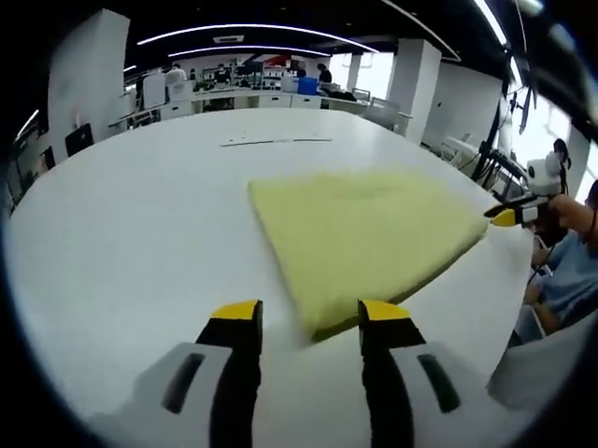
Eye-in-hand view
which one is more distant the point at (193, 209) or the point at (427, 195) the point at (427, 195)
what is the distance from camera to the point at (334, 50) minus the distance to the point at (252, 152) around 428.8 cm
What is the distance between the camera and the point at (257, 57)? around 424.9 cm
